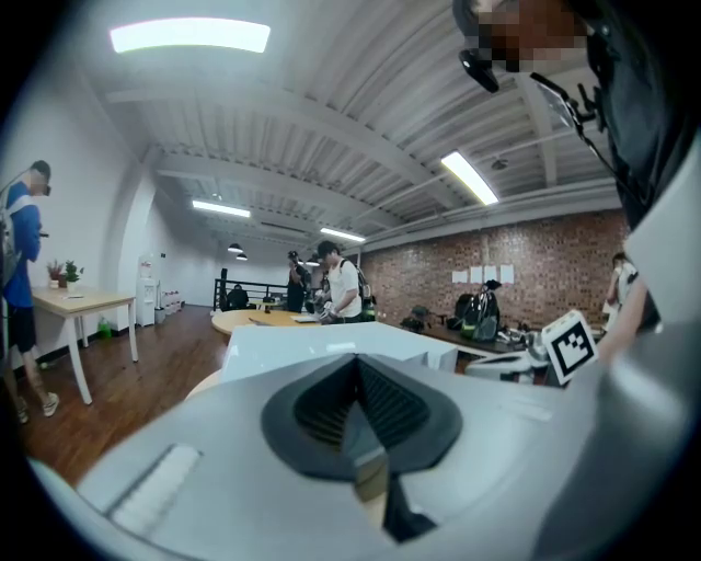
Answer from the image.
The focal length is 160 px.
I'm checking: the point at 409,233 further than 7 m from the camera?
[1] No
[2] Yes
1

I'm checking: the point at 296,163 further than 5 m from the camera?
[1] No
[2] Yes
1

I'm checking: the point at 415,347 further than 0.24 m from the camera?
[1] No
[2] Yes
2

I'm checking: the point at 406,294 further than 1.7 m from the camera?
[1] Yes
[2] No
1

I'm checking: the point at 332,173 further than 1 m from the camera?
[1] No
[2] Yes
2

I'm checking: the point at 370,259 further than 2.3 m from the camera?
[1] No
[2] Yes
2

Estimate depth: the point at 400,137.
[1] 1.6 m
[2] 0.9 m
1

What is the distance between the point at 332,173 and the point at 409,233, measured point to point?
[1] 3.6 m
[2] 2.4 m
2

